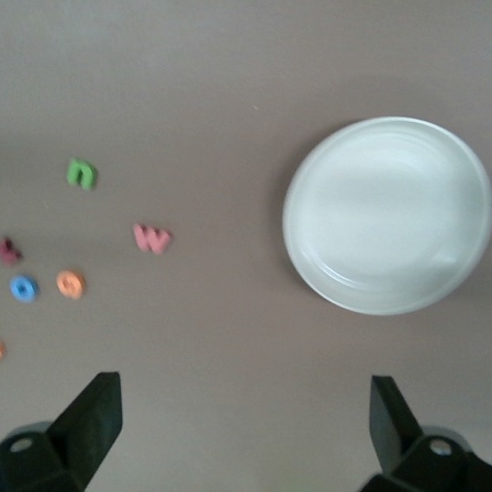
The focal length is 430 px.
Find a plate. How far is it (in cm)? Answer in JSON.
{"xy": [388, 220], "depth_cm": 42.9}
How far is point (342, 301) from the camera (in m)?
0.441
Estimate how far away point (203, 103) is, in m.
0.401
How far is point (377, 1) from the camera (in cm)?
37.1
